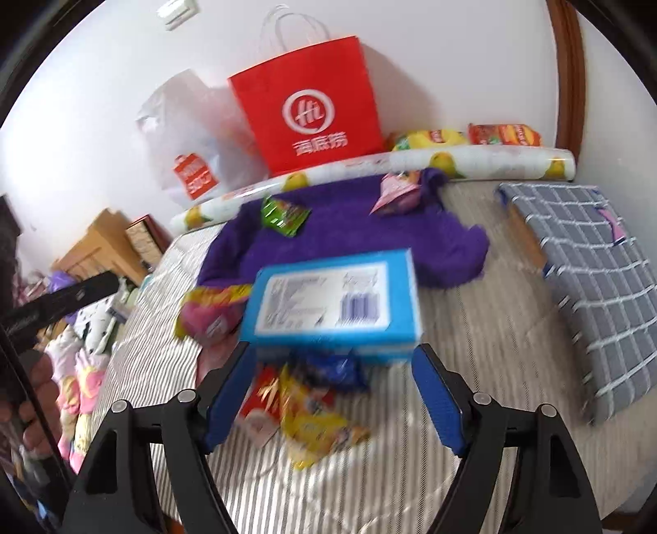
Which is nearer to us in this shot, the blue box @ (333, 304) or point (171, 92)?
the blue box @ (333, 304)
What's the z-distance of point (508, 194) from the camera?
27.6 centimetres
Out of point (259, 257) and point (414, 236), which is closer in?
point (414, 236)
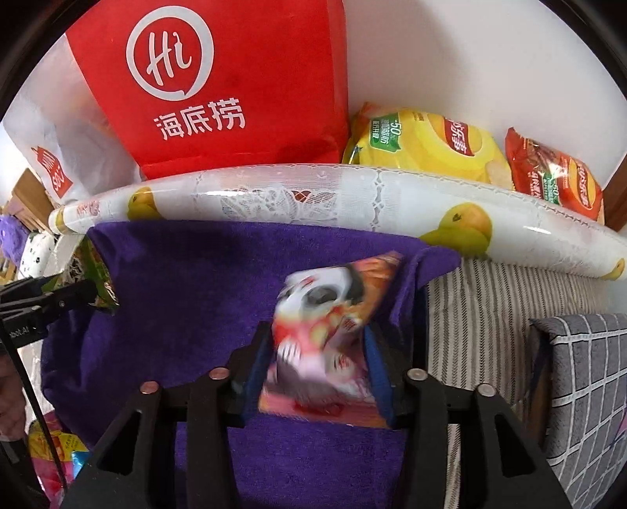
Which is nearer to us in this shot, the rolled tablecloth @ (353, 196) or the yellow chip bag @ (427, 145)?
the rolled tablecloth
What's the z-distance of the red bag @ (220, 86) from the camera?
11.9 centimetres
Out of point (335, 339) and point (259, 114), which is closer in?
point (335, 339)
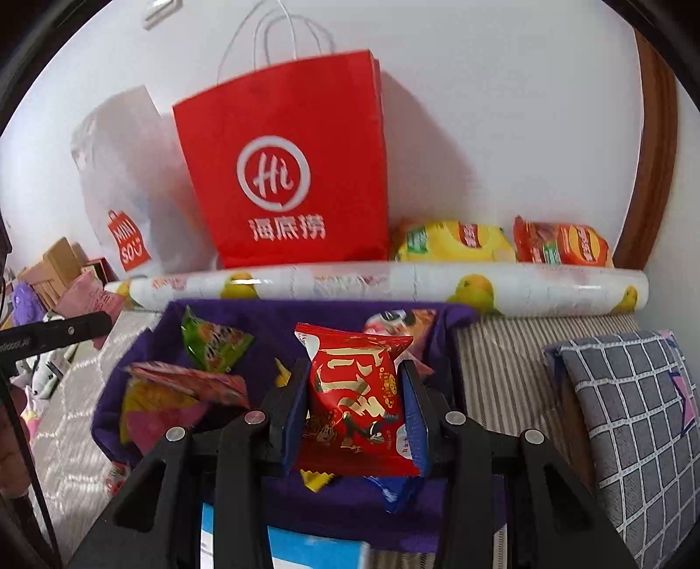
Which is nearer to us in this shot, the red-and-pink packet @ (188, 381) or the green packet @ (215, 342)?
the red-and-pink packet
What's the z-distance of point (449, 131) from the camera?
29.0 centimetres
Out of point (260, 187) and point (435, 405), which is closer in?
point (435, 405)
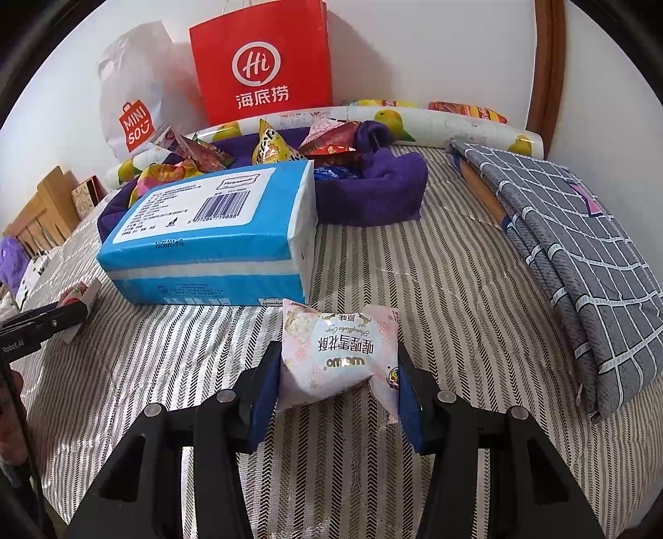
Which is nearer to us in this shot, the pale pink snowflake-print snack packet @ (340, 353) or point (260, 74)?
the pale pink snowflake-print snack packet @ (340, 353)
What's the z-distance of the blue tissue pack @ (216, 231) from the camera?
11.4 centimetres
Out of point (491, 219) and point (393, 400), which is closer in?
point (393, 400)
